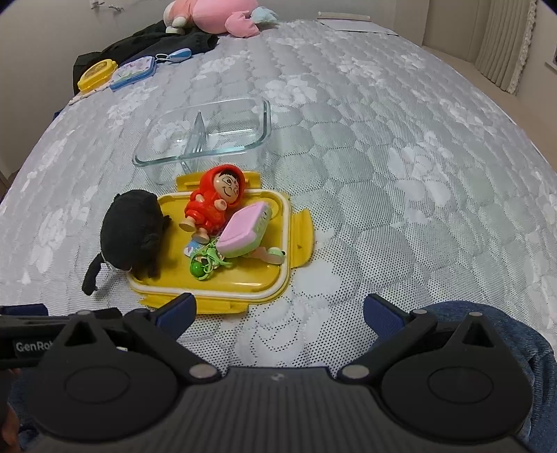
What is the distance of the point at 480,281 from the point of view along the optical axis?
0.232 m

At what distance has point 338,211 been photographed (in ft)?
0.960

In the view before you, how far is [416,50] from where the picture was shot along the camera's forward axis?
0.674 meters

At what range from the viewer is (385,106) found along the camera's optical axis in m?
0.421

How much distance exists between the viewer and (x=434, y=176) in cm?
31.8

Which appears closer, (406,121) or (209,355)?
(209,355)

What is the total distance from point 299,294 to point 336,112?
0.329 metres

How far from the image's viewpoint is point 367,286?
0.243 metres

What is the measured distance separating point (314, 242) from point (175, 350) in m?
0.221

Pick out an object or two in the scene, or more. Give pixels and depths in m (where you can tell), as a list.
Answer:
- yellow box [95,73]: 0.588 m
- black plush cat [134,231]: 0.219 m
- pink plush [216,13]
- green keychain [204,264]: 0.251 m
- pink case [245,231]: 0.221 m
- flowered tin [134,73]: 0.561 m

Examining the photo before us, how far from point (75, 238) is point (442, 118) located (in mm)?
671

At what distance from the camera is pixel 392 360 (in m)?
0.061

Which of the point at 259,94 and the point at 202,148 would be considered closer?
the point at 202,148

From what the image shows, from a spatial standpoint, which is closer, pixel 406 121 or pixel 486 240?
pixel 486 240

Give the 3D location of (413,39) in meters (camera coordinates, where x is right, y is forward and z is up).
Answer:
(0.721, 0.945, 1.056)

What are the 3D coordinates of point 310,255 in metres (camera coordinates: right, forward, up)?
(0.030, 0.250, -0.018)

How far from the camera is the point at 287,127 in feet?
1.267

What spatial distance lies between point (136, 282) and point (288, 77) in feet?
1.644
